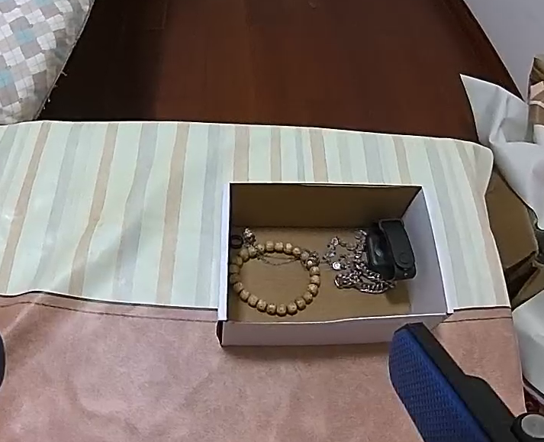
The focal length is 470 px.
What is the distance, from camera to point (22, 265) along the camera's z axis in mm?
396

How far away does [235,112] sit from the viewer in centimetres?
111.3

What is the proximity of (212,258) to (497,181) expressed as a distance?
0.682m

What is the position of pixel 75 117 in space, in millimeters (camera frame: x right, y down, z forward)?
(-477, -254, 1056)

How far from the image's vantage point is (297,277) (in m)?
0.423

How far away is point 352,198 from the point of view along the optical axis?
41.1cm

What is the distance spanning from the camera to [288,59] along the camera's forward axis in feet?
4.058

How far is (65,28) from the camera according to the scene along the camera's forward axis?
603 mm

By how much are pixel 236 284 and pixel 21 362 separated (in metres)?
0.201

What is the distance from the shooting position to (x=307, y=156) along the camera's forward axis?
0.495 meters

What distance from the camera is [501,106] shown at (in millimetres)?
903

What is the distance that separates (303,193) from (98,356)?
0.732 ft

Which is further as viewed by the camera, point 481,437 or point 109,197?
point 109,197

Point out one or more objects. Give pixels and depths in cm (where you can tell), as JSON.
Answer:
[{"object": "open white cardboard box", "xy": [333, 333], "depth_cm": 36.2}, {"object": "wooden bead bracelet", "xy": [275, 277]}]

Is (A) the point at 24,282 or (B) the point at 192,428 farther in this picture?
(A) the point at 24,282

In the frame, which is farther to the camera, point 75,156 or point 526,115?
point 526,115

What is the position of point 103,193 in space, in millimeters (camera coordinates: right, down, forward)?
(-168, -27, 447)

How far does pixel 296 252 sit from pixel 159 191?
0.147 meters
